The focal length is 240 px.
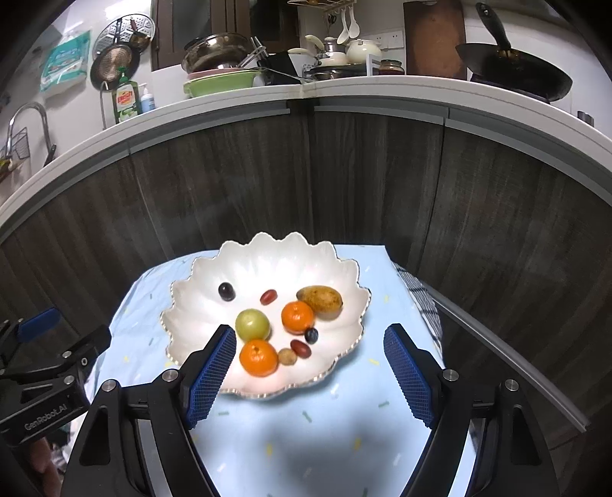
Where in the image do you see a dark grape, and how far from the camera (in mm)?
(226, 291), 368 mm

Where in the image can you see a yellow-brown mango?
(320, 302)

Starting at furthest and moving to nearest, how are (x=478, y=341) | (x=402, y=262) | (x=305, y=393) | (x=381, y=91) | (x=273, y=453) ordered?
(x=402, y=262)
(x=478, y=341)
(x=381, y=91)
(x=305, y=393)
(x=273, y=453)

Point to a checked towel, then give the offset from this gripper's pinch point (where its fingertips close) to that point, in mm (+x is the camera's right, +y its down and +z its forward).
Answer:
(421, 302), offset (184, 29, 226)

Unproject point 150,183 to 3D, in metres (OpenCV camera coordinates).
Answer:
(-0.353, -0.177, 0.416)

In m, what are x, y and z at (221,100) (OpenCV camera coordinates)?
(-0.190, -0.352, 0.396)

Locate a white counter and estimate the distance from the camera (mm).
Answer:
(344, 86), 372 mm

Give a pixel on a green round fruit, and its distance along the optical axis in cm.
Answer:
(253,324), 29.2 cm

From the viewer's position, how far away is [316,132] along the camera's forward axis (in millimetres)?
539

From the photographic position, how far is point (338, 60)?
77.1 centimetres

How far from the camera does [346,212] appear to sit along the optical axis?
0.59m

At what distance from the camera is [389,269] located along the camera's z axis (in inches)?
16.21

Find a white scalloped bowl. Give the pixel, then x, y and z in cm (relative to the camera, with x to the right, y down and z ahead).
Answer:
(199,279), at (-18.2, 2.8, 36.1)

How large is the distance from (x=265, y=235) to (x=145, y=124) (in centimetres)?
35.3

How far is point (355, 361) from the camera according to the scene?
28.7 cm

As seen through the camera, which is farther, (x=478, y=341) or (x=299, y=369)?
(x=478, y=341)

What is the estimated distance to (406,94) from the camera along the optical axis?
0.927 ft

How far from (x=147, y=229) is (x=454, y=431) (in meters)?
0.61

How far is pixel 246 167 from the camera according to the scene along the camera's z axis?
53.7 cm

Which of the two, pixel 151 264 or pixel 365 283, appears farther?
pixel 151 264

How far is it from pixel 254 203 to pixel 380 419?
21.99 inches

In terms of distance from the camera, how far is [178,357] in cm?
23.6

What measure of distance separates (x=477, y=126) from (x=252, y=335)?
432mm
